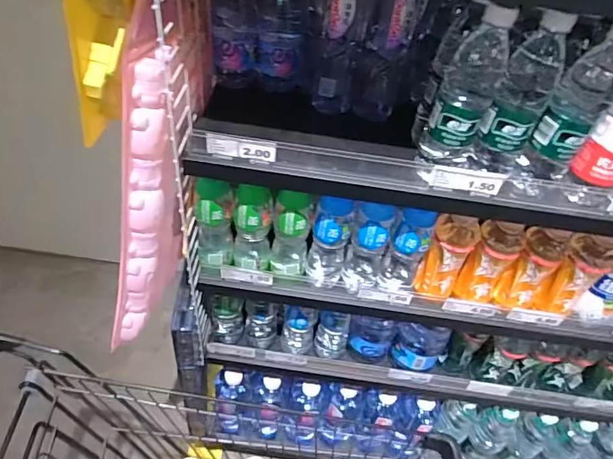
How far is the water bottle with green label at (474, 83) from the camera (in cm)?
54.0
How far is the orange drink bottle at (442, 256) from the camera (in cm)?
72.8
